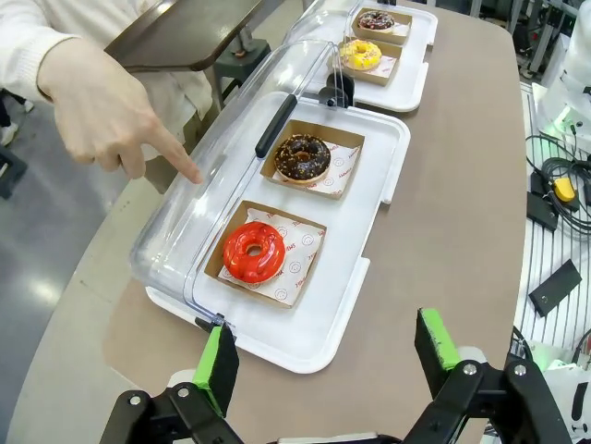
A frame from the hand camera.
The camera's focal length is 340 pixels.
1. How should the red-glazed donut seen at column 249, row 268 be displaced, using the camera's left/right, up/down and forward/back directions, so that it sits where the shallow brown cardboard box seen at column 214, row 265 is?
Left 56 millimeters / up 0 millimeters / forward 26 millimeters
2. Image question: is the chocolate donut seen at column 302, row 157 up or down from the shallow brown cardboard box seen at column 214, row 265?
Up
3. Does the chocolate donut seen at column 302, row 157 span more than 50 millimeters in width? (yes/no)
Yes
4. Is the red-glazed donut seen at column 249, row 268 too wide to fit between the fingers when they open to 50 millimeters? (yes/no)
Yes
